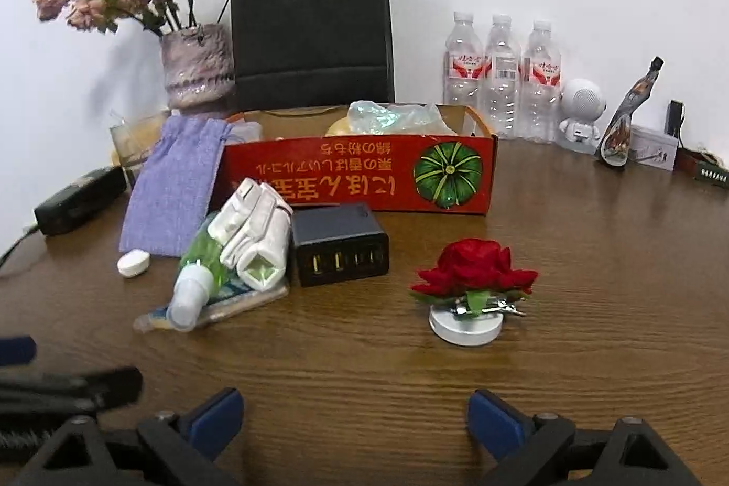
Distance (the red cardboard box seen at [410, 173], the dark charger seen at [337, 244]) (cm): 11.9
object width the dark charger seen at [337, 244] (cm): 5.9
farther from viewpoint the dark charger seen at [337, 244] vs the red cardboard box seen at [410, 173]: red cardboard box
